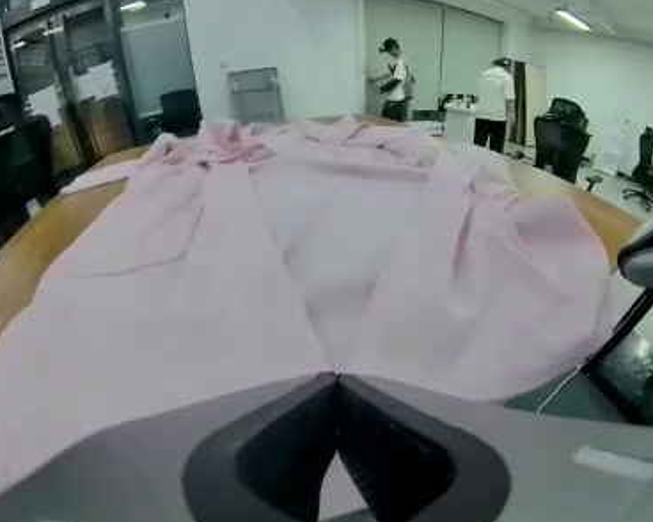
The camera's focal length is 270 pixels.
Judging by depth only, is the surface at 94,142 nearer to the viewer than the surface at 394,345? Reply YES or NO.
NO.
Judging by depth only, is the surface at 261,110 nearer to the viewer than the surface at 492,38? Reply YES or NO.
YES.
Judging by depth only, is the surface at 256,162 nearer to the viewer than the surface at 272,79? Reply YES or NO.
YES.
Quick one: depth of the surface at 320,66 (m)?
3.21
Distance from the surface at 261,110 to the surface at 272,79 (m)?
0.45
How far is the surface at 94,142 from the surface at 256,162 (m)?
4.18
